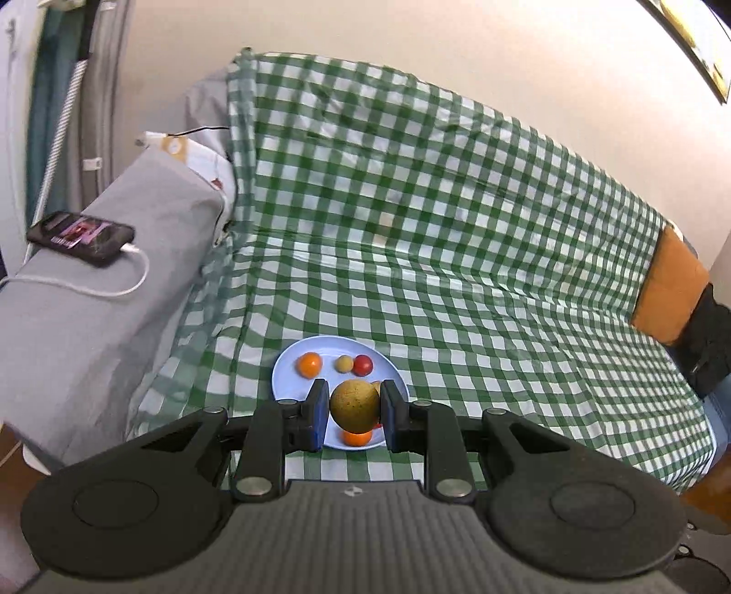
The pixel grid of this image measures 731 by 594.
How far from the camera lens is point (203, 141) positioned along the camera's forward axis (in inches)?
23.88

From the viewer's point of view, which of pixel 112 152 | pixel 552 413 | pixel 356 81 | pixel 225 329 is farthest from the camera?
pixel 112 152

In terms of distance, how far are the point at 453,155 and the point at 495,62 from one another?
0.353m

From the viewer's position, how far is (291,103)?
0.629 meters

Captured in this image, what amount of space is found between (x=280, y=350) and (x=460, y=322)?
0.390 m

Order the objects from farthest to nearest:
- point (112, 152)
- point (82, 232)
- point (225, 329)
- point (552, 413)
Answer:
point (112, 152), point (552, 413), point (225, 329), point (82, 232)

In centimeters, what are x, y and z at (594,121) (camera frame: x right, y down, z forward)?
(75.6, -58.2, 76.2)

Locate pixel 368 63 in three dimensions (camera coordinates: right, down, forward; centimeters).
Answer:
(2.7, -55.5, 64.0)

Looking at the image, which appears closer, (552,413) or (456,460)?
(456,460)

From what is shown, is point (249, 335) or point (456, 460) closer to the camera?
point (456, 460)

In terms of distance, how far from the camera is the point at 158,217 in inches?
16.30

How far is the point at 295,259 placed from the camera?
0.694 m

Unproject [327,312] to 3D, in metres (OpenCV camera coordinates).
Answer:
(-0.051, 0.013, 0.606)

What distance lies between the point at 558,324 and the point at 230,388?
0.824 metres

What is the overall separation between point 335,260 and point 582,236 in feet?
2.428

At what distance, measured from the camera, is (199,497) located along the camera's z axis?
0.170 ft

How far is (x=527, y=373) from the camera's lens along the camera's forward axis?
624 millimetres

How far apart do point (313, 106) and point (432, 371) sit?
591 millimetres

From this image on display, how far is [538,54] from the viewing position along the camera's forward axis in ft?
2.204

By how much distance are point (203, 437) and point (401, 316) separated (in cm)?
58.9

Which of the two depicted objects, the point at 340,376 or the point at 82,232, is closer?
the point at 82,232

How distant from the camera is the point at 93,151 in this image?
2.015 feet

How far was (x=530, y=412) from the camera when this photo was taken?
21.06 inches
